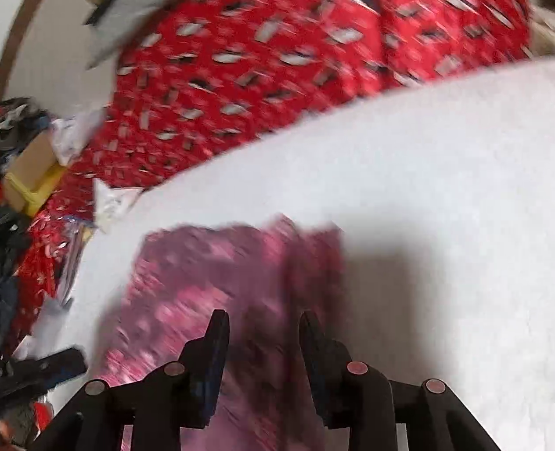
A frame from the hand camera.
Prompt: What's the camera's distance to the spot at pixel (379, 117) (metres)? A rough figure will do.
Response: Roughly 0.29 metres

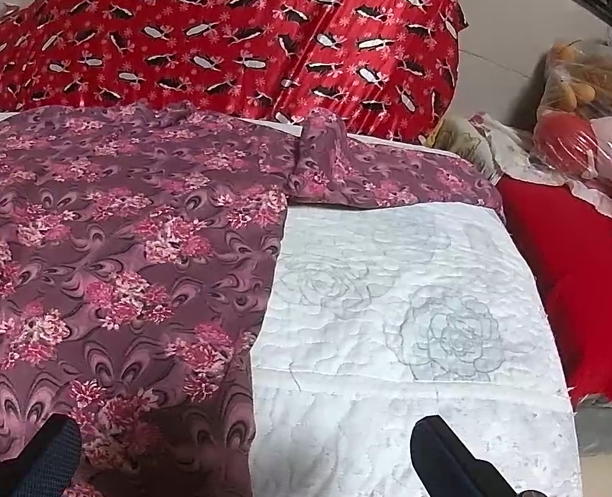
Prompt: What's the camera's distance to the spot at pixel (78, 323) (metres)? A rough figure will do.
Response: Roughly 0.24 metres

